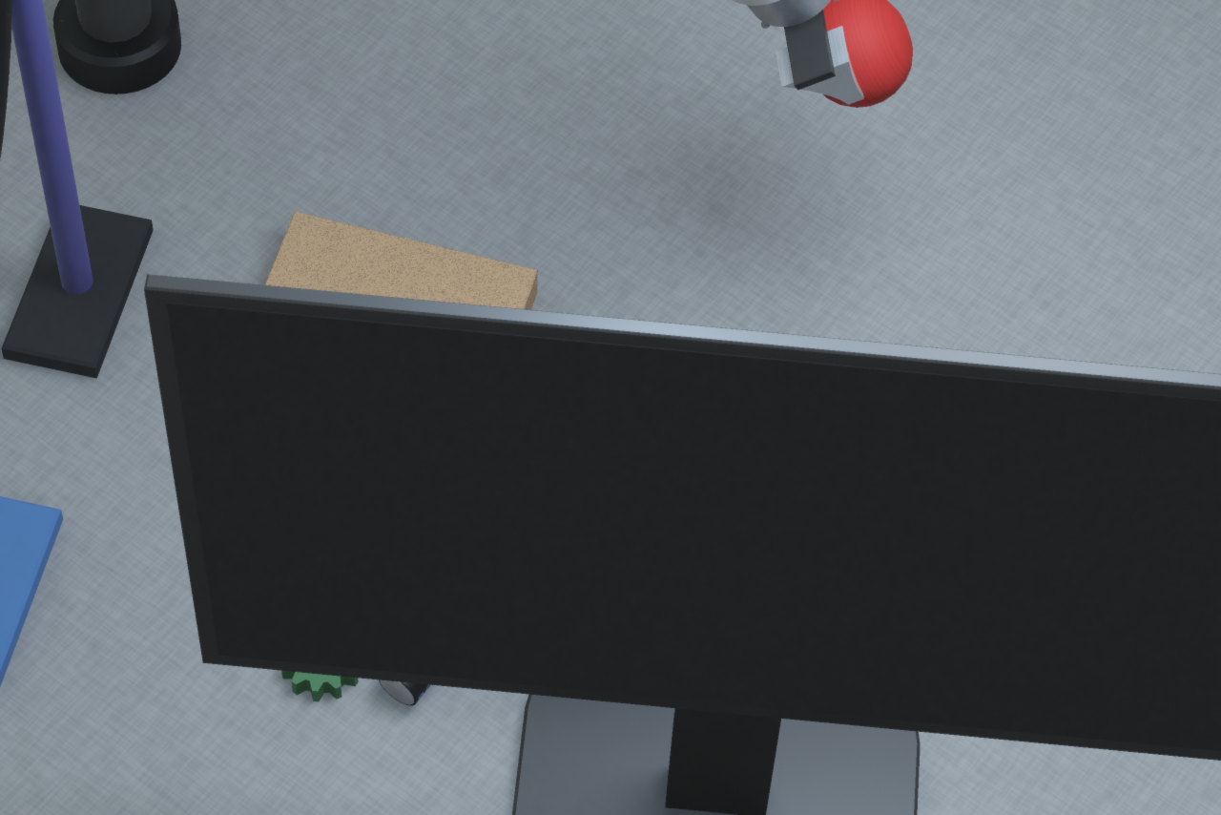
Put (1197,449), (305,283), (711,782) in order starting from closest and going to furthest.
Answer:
(1197,449) → (711,782) → (305,283)

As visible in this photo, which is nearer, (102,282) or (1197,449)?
(1197,449)

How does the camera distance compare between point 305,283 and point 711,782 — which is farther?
point 305,283

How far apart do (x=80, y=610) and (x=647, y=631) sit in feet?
1.327

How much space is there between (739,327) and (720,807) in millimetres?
328

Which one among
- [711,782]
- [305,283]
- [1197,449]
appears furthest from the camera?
[305,283]

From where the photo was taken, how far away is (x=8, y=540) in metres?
1.841

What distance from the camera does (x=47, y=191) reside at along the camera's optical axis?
6.074 ft

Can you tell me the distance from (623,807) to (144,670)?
0.281 metres

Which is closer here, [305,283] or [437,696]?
[437,696]

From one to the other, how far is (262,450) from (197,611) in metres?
0.163

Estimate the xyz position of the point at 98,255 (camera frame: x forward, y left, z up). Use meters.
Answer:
(1.950, 0.308, 0.091)

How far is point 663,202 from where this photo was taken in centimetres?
200.3

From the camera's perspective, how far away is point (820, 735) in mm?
1795

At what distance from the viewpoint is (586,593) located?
61.36 inches

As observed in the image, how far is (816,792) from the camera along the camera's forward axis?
1.776m

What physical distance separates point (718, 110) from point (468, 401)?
657mm

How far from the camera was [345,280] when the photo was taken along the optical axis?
1933 millimetres

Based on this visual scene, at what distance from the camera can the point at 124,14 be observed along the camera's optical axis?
1995 millimetres

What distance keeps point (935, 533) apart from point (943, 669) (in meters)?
0.128

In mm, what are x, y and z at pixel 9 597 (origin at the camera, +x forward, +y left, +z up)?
(1821, 338, -107)

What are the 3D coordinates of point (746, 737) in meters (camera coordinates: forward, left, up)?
(1.690, -0.071, -0.172)

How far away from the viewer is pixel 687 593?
1.550 m
